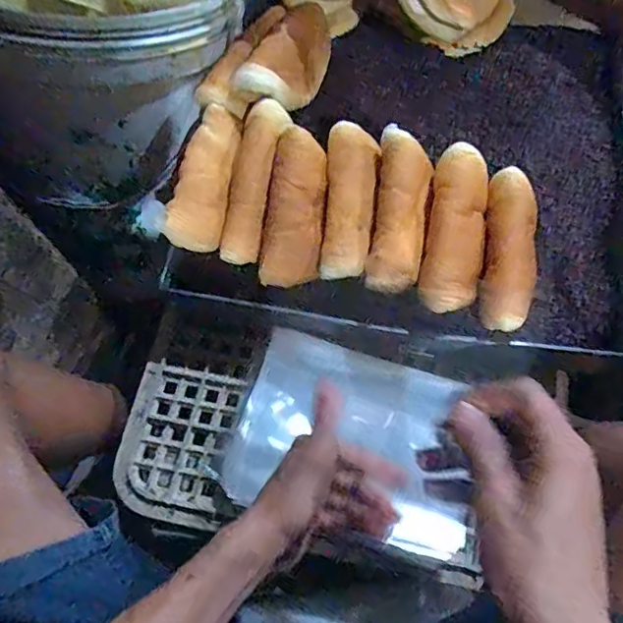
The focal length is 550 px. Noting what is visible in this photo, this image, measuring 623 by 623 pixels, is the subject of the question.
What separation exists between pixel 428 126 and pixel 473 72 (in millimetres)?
75

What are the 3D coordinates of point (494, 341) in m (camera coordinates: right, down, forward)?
(0.163, 0.027, 0.492)

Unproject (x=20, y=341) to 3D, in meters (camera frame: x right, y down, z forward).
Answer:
(-0.284, 0.029, 0.537)

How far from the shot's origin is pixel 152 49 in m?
0.501

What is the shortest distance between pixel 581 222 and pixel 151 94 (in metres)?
0.461

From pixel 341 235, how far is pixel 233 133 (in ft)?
0.512

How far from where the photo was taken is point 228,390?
55.7 centimetres

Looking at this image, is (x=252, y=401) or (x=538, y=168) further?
(x=538, y=168)

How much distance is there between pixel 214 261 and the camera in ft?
1.783

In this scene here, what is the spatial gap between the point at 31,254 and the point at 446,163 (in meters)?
0.393

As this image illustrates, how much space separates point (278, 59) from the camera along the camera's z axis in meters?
0.539

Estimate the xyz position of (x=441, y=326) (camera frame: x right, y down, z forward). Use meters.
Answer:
(0.119, 0.014, 0.505)

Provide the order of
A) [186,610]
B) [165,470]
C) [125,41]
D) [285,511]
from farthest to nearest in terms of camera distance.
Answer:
1. [165,470]
2. [125,41]
3. [285,511]
4. [186,610]

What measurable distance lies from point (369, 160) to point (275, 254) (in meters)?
0.124

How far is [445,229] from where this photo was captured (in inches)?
18.90

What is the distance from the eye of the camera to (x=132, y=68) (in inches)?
19.60

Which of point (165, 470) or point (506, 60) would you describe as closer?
point (165, 470)

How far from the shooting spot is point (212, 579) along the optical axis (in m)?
0.331

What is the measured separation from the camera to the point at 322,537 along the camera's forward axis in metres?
0.422

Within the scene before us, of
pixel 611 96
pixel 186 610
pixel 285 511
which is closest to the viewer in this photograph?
pixel 186 610

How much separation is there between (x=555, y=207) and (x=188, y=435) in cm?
45.7

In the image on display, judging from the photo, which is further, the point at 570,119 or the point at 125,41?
the point at 570,119

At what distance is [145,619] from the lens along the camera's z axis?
314mm
